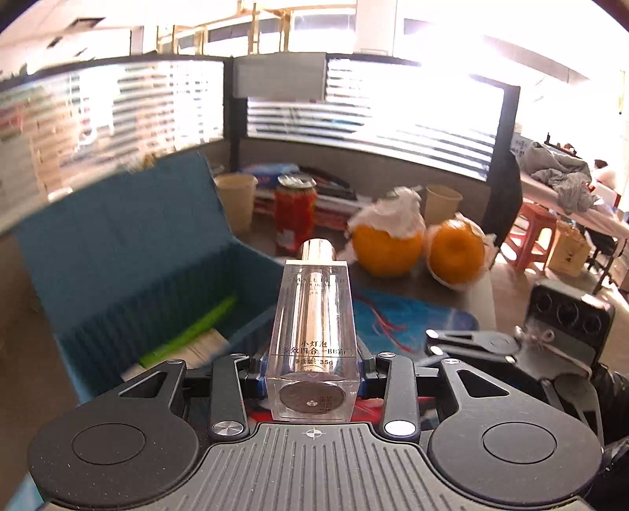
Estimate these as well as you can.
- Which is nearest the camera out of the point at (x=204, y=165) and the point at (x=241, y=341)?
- That's the point at (x=241, y=341).
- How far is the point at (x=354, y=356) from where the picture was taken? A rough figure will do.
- About 11 cm from the camera.
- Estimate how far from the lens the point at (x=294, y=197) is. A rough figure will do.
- Approximately 42 cm.
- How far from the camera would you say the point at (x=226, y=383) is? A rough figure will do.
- It's 8 cm away.
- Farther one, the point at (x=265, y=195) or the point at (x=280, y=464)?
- The point at (x=265, y=195) is farther.
